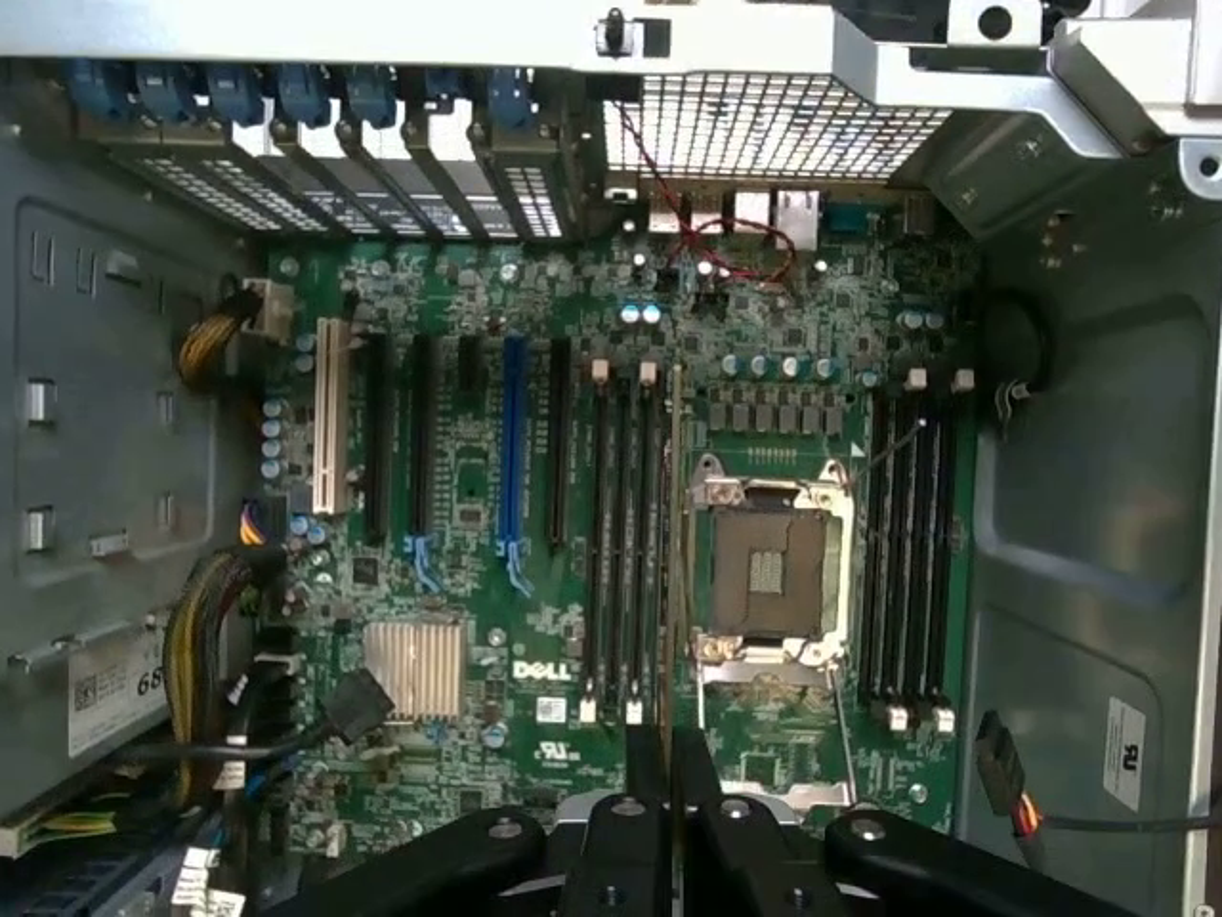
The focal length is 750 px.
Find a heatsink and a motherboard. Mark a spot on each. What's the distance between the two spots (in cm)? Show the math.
Heatsink: at (413, 658), depth ≈ 34.2 cm
Motherboard: at (600, 488), depth ≈ 34.0 cm
Gap across the image ≈ 11.5 cm
Depth gap = 34.2 - 34.0 = 0.2 cm
Straight-line distance = √(gap across the image² + depth gap²) = √(11.5² + 0.2²) = 11.5 cm
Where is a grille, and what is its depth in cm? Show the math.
Pixel: (715, 125)
Edges: (636, 125), (936, 129)
Size in pixels = √((936 - 636)² + (129 - 125)²) = 300 px
True size ≈ 10.1 cm
Depth = focal length · true size / size in pixels = 750 · 10.1 / 300 = 25.2 cm
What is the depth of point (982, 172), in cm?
25.1
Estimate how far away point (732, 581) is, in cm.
34.2
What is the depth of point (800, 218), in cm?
30.8
